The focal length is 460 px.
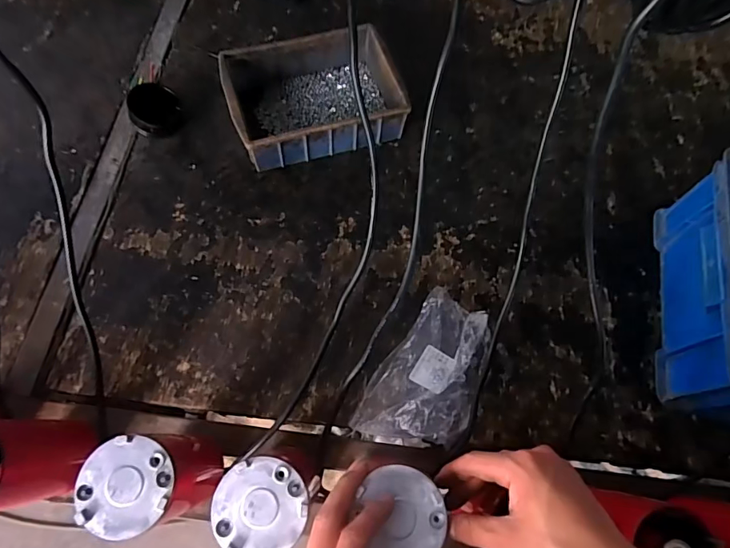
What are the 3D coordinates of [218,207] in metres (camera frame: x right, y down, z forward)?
(-0.208, -0.095, 0.661)

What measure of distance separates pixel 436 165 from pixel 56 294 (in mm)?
555

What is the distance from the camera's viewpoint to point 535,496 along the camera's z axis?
12.60 inches

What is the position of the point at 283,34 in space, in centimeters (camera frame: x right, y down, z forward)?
(-14.3, -42.2, 81.5)

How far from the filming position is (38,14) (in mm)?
805

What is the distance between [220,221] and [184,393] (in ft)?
0.780

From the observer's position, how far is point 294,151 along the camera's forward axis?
2.190 feet

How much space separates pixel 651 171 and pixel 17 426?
2.975 ft

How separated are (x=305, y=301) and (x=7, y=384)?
0.361 meters

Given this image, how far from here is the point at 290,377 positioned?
1.876 feet

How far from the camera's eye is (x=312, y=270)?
0.633 metres

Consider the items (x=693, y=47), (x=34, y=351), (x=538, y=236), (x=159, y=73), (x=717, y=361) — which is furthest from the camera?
(x=693, y=47)

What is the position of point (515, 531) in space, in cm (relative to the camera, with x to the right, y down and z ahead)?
(10.6, 18.0, 32.5)

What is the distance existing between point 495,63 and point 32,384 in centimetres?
83.8

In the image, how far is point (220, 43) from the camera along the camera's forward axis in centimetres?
79.8

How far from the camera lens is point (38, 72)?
0.741 m

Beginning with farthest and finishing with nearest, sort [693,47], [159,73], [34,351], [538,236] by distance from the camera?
1. [693,47]
2. [159,73]
3. [538,236]
4. [34,351]

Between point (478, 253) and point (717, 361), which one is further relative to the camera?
point (478, 253)

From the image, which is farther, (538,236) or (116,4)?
(116,4)

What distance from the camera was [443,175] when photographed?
27.59 inches

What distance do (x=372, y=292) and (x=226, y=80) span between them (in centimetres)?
36.8

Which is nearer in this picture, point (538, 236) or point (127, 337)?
point (127, 337)

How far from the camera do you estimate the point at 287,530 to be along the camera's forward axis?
0.363m
